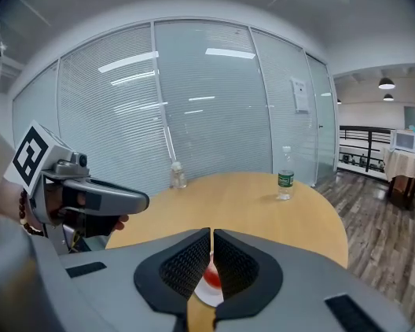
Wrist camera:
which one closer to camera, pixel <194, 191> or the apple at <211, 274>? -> the apple at <211, 274>
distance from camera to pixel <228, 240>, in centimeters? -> 7.8 cm
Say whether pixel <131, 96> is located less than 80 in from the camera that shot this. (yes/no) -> yes
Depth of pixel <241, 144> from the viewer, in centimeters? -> 116.2 cm
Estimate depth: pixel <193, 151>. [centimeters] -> 105.7 cm
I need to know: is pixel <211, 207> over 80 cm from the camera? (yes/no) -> no
